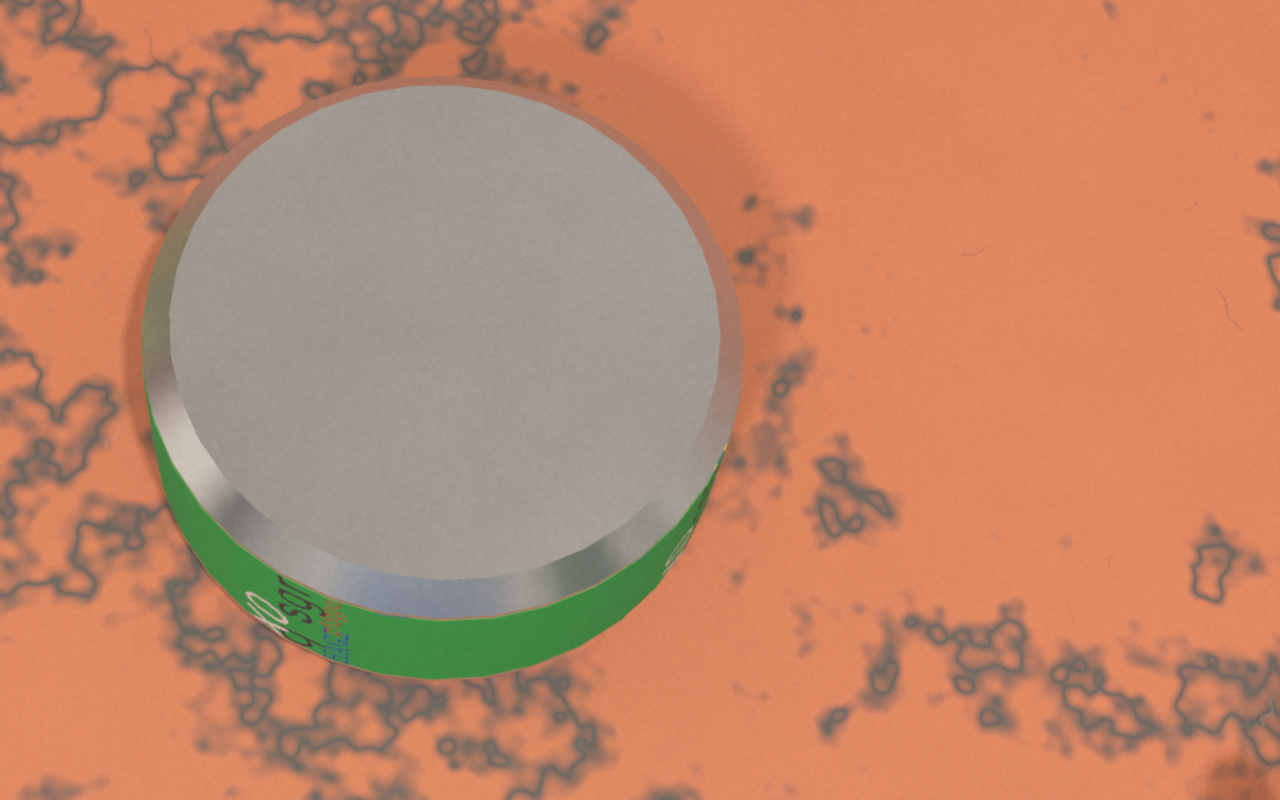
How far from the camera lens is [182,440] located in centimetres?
34.8

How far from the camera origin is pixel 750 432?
15.55 inches

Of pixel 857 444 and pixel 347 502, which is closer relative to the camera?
pixel 347 502

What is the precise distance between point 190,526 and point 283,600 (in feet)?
0.066

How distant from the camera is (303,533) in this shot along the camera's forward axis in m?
0.343

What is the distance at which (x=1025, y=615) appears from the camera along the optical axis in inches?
15.26

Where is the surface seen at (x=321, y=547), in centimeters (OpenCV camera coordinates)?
(-4.3, 2.0, 34.2)

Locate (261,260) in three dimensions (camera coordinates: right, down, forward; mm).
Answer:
(-53, -20, 359)

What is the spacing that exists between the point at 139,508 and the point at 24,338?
0.109ft

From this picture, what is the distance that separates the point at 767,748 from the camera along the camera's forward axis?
1.228 ft

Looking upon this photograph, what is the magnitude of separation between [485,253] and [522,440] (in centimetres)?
2.9

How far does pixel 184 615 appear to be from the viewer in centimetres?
37.3

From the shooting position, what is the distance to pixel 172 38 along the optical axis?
41.3 cm

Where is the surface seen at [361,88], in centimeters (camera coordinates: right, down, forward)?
(-4.1, -4.6, 37.5)

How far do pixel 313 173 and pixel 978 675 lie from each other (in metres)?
0.123

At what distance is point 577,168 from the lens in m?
0.371

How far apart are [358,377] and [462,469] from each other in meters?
0.020

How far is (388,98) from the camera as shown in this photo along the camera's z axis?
372 mm

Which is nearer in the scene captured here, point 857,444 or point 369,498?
point 369,498

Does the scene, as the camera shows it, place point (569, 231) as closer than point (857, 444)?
Yes

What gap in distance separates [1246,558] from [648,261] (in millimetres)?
107
